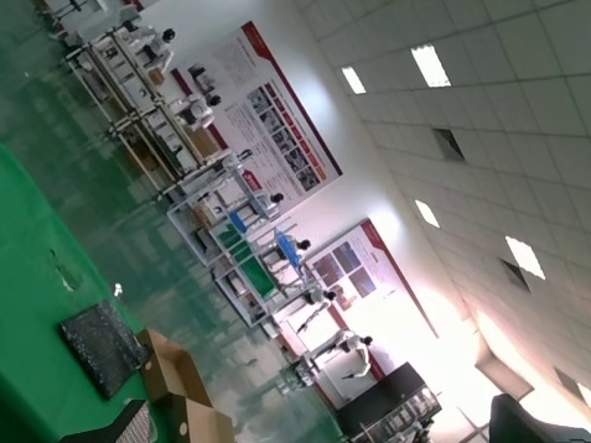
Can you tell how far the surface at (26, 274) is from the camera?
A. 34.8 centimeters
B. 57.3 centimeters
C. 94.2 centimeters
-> C
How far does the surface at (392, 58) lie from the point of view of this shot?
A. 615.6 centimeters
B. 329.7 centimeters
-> A
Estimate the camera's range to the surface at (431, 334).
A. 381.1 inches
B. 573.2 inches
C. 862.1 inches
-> A
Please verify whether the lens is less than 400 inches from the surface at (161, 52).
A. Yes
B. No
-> A
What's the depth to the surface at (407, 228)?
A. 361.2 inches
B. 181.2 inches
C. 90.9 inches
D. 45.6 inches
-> A
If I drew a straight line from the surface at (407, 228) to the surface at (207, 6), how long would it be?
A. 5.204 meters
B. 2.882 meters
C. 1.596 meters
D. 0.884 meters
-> A
